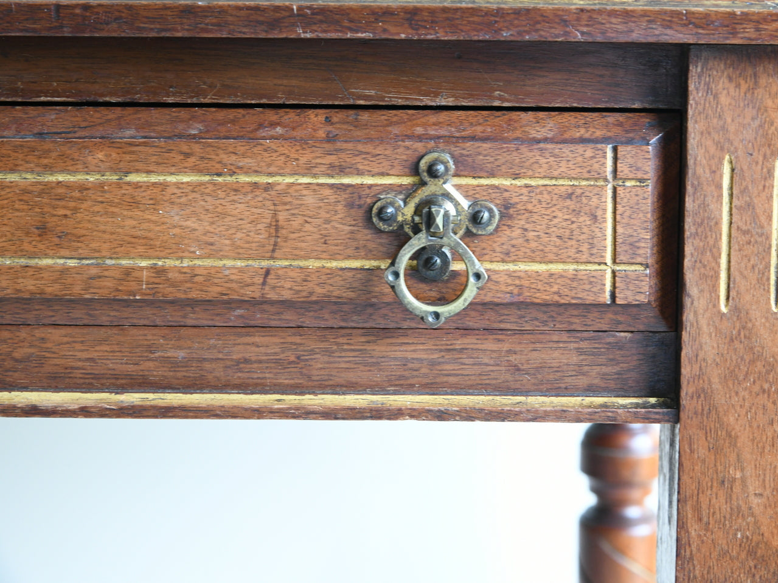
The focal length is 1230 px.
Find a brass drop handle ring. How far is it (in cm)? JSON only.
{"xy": [434, 235], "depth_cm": 42.0}
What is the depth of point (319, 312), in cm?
43.7
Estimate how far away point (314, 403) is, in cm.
43.5
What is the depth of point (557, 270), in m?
0.428
